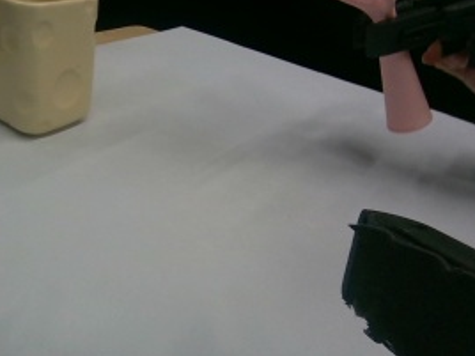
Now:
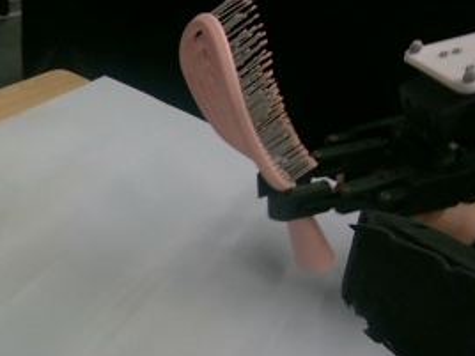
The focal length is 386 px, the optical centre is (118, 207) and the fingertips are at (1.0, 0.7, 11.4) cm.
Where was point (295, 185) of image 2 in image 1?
[395, 13]
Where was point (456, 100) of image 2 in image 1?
out of view
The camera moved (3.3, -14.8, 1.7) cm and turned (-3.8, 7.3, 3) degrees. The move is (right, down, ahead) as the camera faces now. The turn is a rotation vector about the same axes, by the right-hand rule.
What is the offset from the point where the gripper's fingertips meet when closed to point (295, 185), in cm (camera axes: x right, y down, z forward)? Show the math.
Match in image 1: (395, 13)
Lens distortion: small
With the camera's turn undone = (395, 13) rotated by (3.8, -7.3, -3) degrees = (324, -16)
Shift in y = -16 - 185 = -201 px
Pixels from centre = -16 - 207 = -223 px
Depth = (focal length × move down - pixels from centre × move ahead) / shift = (386 × (-14.8) - (-223) × 1.7) / (-201) = (-5712.8 - (-379.1)) / (-201) = -5333.7 / (-201) = 26.5 cm
Right of the camera = (x - centre x) × depth / focal length = (295 - 118) × 26.5 / 386 = 12.2 cm
Down from the camera = (y - centre y) × depth / focal length = (185 - 207) × 26.5 / 386 = -1.5 cm
From the fingertips = (right, down, depth) - fingertips = (12.2, -1.5, 26.5) - (1.0, 0.7, 11.4) = (11.2, -2.2, 15.1) cm
Between the fingers? no
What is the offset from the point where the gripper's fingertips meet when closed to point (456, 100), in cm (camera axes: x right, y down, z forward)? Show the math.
Match in image 1: out of view, so can't triangulate
Estimated depth ≈ 21.8 cm
Right of the camera ≈ 19.3 cm
Down from the camera ≈ -6.2 cm
From the fingertips = (right, down, depth) - fingertips = (19.3, -6.2, 21.8) - (1.0, 0.7, 11.4) = (18.3, -6.9, 10.4) cm
Between the fingers? no
